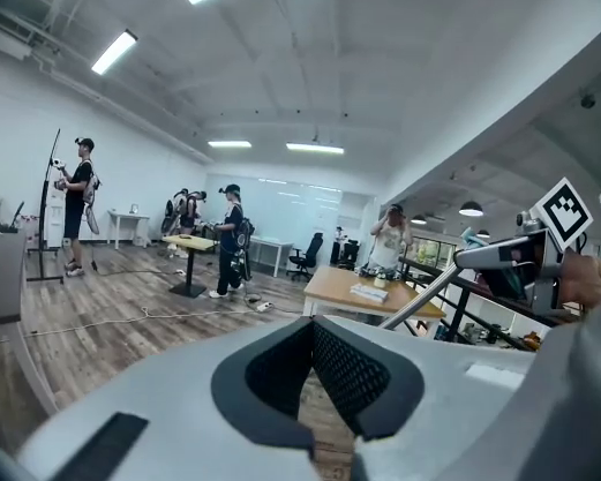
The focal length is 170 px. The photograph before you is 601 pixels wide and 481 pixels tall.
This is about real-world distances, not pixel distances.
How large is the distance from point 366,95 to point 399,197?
2.069 meters

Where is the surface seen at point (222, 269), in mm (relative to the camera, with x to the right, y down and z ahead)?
(-1074, 402, 2299)

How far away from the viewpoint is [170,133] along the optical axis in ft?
11.094

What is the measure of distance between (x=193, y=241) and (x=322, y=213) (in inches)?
123.66

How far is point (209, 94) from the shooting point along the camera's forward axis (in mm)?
2943

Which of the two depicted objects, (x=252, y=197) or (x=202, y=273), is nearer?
(x=202, y=273)

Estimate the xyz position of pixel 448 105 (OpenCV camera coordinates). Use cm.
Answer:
(161.8, -147.9, 121.1)

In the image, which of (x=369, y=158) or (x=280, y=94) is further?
(x=369, y=158)

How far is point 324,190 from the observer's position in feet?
14.619

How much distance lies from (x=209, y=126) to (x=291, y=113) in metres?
2.486

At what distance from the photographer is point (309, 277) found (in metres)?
4.184

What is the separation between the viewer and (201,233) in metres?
4.614

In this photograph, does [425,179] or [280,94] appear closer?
[425,179]

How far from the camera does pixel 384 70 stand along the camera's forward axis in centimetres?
177.3

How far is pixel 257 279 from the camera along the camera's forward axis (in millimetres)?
3431

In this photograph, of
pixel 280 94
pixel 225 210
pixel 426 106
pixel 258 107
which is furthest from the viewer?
pixel 225 210

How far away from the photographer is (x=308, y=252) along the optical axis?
13.391ft

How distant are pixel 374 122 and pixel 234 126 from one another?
138.26 inches

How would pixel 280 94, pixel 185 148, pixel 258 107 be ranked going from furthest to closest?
1. pixel 185 148
2. pixel 258 107
3. pixel 280 94

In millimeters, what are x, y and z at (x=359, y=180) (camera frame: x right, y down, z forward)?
(1519, -1554, 4192)

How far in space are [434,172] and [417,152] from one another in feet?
2.163

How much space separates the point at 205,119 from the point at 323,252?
5.018 m

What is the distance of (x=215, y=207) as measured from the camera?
510.0 cm
